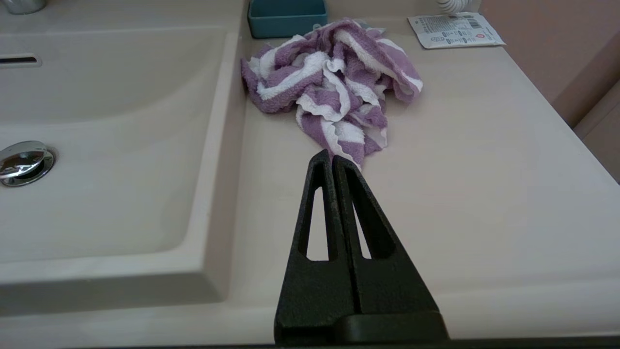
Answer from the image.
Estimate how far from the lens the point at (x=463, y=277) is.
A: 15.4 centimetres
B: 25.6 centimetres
B: 25.6 centimetres
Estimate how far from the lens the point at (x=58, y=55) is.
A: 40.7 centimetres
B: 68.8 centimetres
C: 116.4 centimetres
A: 40.7 centimetres
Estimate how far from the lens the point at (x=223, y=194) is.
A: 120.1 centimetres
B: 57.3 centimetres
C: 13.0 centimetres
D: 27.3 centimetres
D: 27.3 centimetres
